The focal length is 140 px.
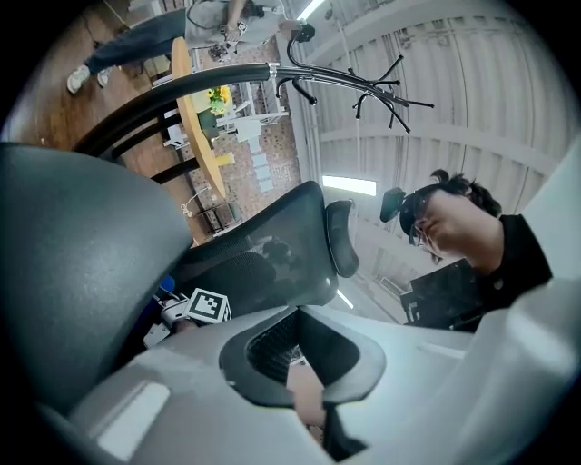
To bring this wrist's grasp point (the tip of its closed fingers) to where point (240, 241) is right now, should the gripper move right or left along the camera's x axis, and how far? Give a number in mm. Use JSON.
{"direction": "left", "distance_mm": 137}

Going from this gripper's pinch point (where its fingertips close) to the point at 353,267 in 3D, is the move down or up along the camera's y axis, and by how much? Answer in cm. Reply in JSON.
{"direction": "down", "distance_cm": 9.5}

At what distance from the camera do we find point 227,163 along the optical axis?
0.886m

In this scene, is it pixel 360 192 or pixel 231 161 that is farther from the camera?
pixel 360 192

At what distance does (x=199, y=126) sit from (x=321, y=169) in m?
2.686

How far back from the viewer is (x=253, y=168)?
96.20 inches

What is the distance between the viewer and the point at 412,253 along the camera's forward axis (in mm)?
1657

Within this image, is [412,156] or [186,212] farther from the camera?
[186,212]

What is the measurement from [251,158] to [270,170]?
1.439ft

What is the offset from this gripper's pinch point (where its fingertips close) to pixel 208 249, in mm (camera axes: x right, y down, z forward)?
(-193, -21, 157)

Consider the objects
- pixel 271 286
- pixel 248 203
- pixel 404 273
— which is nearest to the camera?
pixel 271 286

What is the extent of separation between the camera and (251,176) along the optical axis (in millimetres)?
2483

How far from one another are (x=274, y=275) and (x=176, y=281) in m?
0.256

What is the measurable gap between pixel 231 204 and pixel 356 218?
2345 millimetres

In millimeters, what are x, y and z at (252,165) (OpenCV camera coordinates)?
(-795, -1328, 2421)

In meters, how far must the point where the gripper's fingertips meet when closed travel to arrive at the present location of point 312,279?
0.410

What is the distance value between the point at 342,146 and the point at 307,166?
0.886 metres

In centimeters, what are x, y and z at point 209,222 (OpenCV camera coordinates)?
(-164.7, -24.3, 241.1)

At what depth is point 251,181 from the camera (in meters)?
2.524

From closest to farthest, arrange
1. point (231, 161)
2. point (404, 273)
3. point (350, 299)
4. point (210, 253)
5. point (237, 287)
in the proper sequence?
point (210, 253)
point (237, 287)
point (231, 161)
point (404, 273)
point (350, 299)

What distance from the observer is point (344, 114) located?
1.799m

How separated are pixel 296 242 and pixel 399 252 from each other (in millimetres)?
2127

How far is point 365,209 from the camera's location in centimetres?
239.1

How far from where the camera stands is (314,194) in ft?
1.419

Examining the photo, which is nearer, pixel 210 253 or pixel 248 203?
pixel 210 253

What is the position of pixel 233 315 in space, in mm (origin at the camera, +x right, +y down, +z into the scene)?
(-168, 227, 332)

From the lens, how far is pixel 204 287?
0.280 metres
